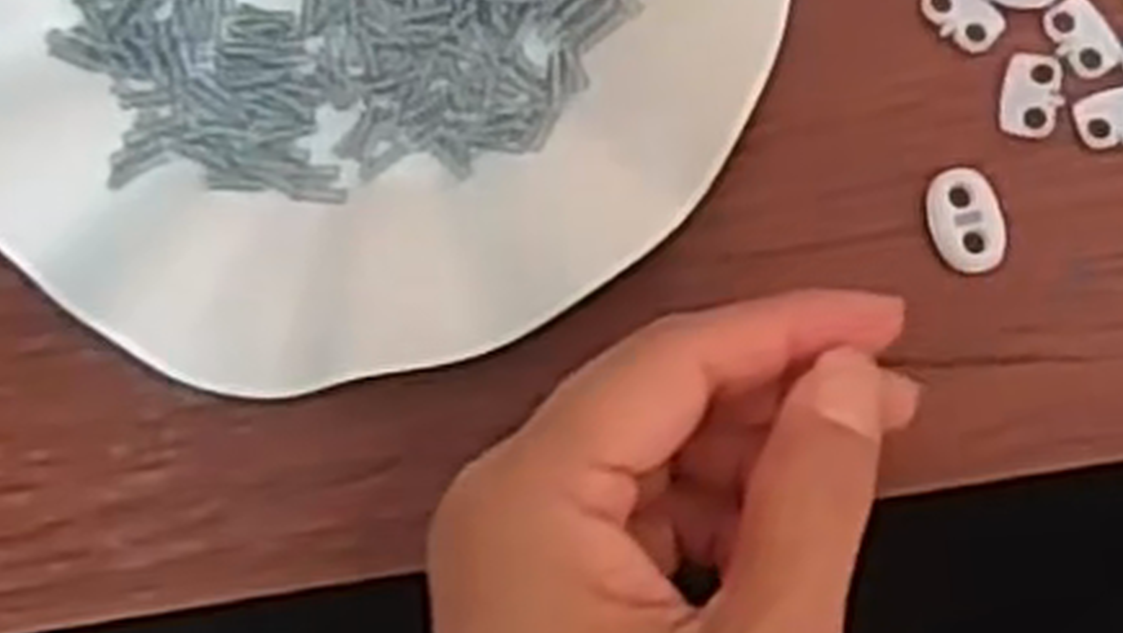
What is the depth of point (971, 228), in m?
0.341
